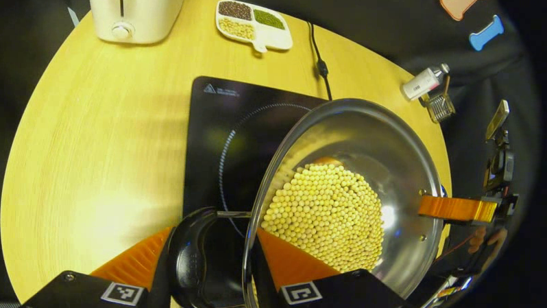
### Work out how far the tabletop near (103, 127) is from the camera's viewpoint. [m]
0.198

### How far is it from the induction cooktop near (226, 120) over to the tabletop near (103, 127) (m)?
0.151

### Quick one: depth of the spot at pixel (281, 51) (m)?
0.378

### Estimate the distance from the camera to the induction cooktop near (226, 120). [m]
0.235

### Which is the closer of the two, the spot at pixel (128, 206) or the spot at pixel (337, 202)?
spot at pixel (128, 206)

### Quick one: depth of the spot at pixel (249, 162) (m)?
0.232

